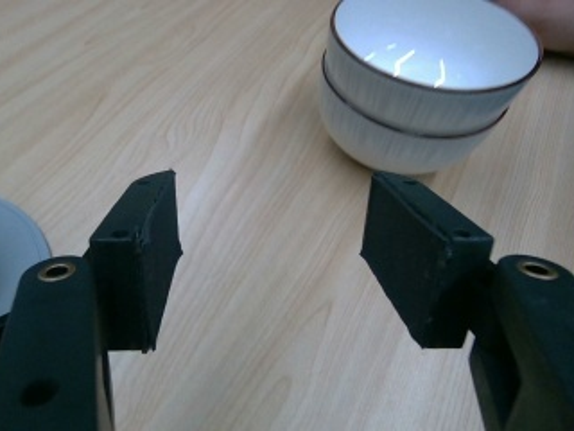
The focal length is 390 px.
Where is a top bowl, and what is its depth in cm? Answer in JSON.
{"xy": [433, 61], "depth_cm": 23.3}
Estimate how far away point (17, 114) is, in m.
0.299
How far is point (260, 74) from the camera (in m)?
0.337
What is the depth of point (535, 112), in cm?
32.6
